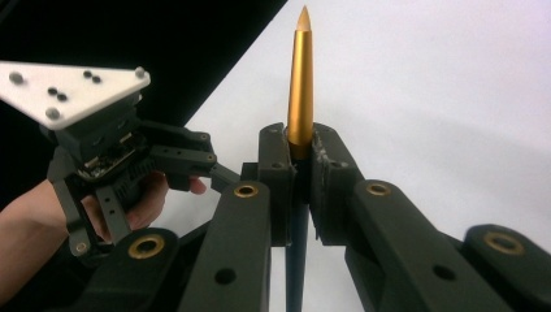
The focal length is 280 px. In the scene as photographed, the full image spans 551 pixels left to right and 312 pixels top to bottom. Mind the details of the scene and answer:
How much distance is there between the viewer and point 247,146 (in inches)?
13.04

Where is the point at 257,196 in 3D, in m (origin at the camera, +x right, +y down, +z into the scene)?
(-0.004, 0.011, 0.072)

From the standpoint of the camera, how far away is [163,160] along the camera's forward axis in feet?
0.679

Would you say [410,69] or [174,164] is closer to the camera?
[174,164]

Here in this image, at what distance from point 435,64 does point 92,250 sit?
0.889 ft

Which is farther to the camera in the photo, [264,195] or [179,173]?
[179,173]

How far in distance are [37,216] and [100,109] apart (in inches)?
5.39

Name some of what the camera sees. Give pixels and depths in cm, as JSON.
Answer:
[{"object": "pen", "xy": [300, 78], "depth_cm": 10.1}]

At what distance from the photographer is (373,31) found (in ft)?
0.959

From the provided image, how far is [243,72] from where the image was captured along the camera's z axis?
43.7cm

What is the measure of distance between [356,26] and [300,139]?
269 millimetres

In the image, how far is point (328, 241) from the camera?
0.086m

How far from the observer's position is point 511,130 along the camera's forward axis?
165mm

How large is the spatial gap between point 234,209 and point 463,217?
14.8cm

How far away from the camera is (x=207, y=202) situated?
0.326m

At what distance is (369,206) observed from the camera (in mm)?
68

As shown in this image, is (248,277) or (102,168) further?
(102,168)

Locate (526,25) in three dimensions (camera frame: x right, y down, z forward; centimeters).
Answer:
(17.2, -8.9, 19.2)
